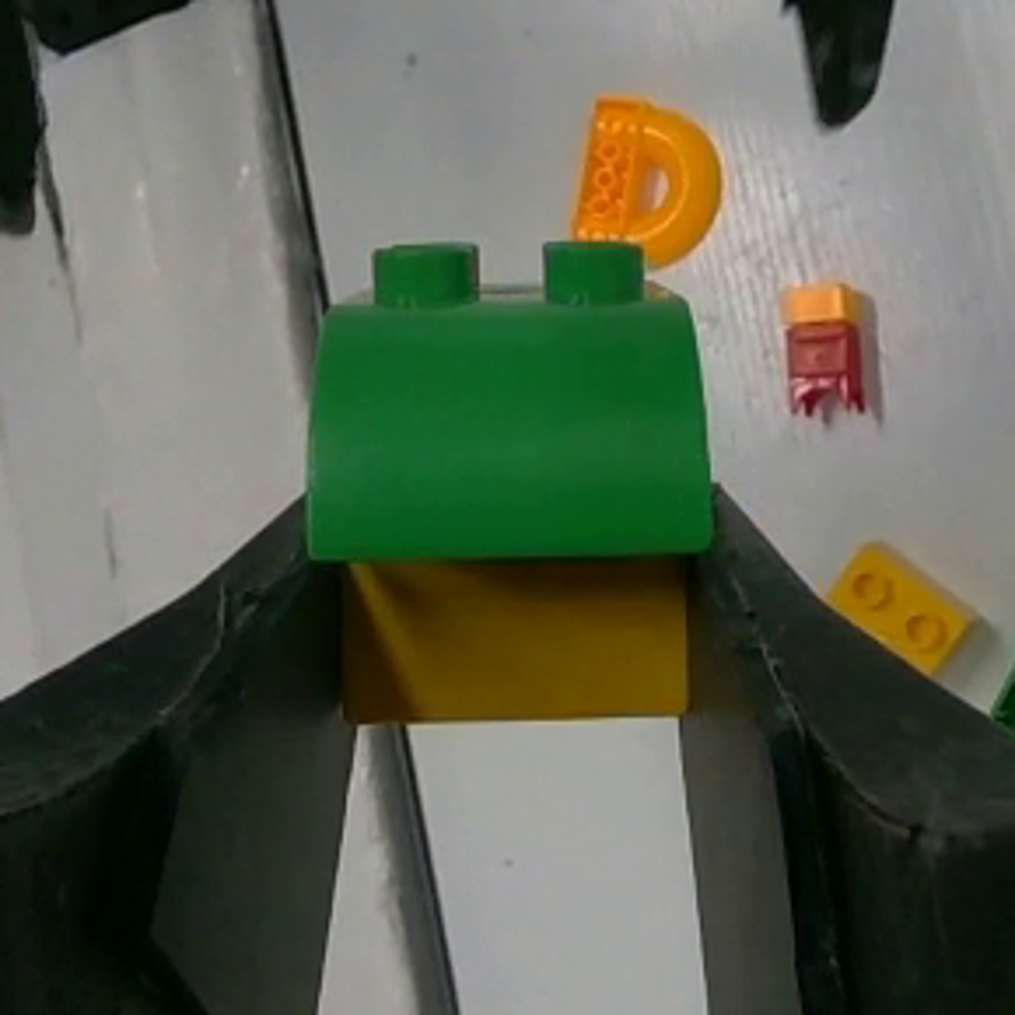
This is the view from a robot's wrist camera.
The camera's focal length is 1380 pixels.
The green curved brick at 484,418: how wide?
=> Around 0.032 m across.
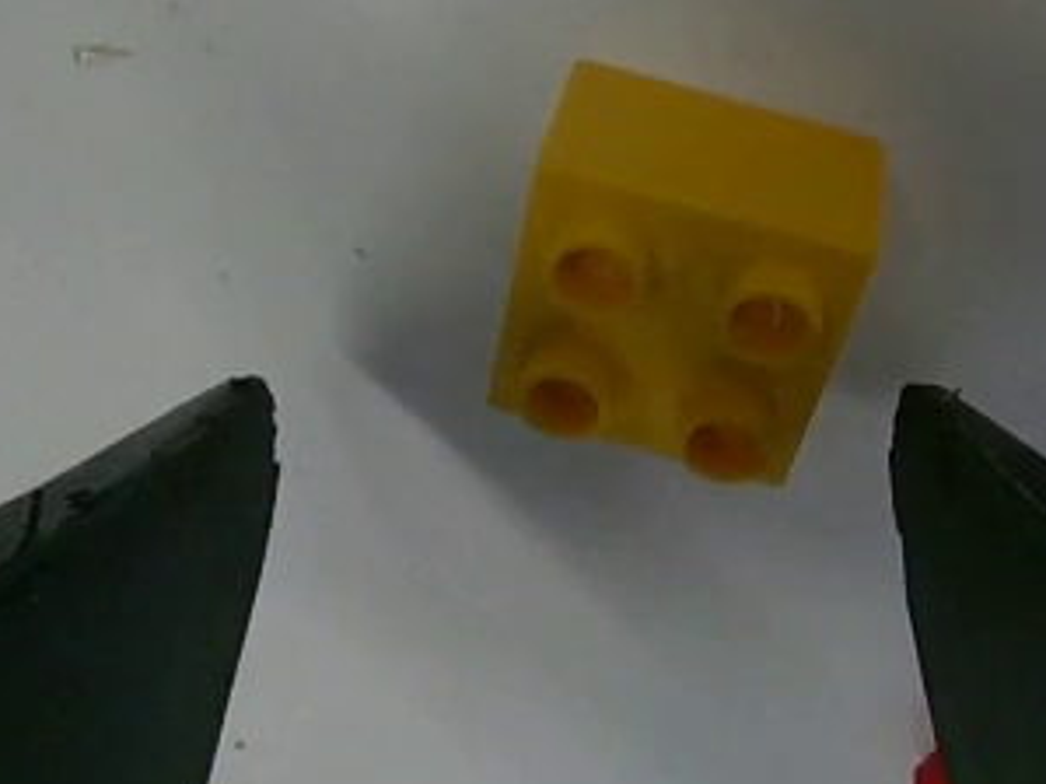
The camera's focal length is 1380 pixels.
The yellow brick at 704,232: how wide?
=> Around 0.031 m across.
